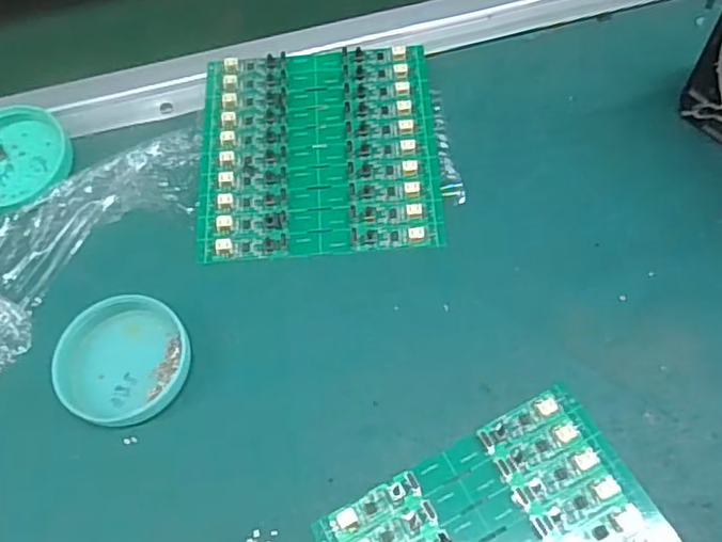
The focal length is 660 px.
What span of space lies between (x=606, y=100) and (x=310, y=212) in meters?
0.188

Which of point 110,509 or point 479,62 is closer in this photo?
point 110,509

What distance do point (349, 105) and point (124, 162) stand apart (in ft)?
0.442

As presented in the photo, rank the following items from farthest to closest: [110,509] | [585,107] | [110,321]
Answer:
[585,107] → [110,321] → [110,509]

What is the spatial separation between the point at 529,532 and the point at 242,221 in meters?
0.213

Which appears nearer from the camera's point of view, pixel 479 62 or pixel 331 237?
pixel 331 237

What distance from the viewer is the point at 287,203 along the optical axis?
36.9 centimetres

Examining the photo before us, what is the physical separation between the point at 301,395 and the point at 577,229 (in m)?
0.170

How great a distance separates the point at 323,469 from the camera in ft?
0.998

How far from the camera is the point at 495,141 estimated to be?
0.387 meters

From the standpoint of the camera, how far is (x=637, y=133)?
0.378 metres

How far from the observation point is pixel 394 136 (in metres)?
0.382

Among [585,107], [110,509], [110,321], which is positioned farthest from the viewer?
[585,107]

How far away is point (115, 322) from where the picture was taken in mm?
341

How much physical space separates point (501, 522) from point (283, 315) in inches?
5.69

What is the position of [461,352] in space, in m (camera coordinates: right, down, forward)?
(0.050, 0.040, 0.327)

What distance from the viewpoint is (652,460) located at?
0.973ft

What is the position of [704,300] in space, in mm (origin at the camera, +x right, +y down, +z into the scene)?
(171, 15, 329)

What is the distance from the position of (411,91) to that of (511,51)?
2.96 inches

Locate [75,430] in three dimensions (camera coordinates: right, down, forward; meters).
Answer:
(-0.138, 0.077, 0.318)

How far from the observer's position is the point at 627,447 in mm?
299

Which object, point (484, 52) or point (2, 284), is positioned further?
point (484, 52)

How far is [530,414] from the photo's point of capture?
0.308 m
